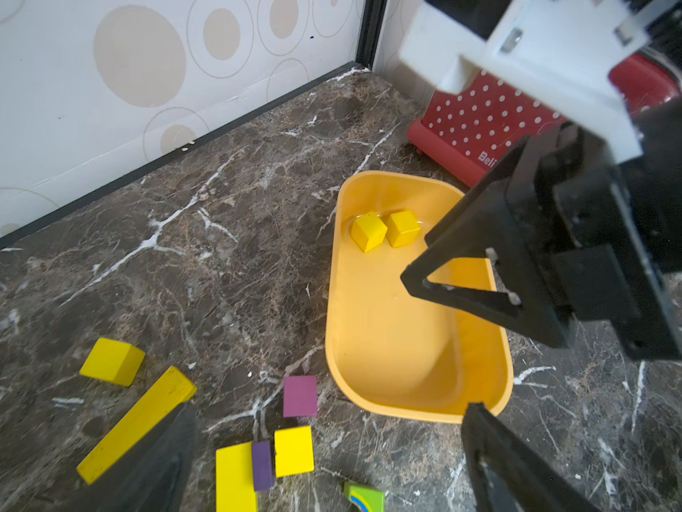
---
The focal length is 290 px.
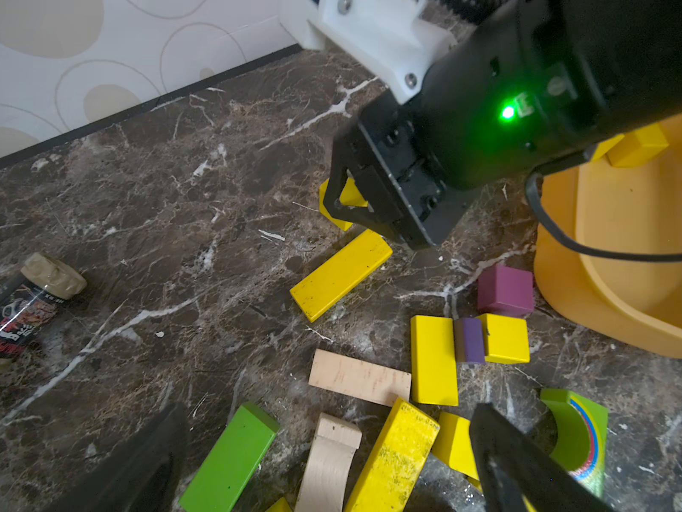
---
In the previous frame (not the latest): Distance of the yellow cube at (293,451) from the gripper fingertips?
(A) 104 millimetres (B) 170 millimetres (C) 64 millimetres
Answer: (B) 170 millimetres
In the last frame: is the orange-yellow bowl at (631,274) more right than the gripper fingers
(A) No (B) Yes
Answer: (B) Yes
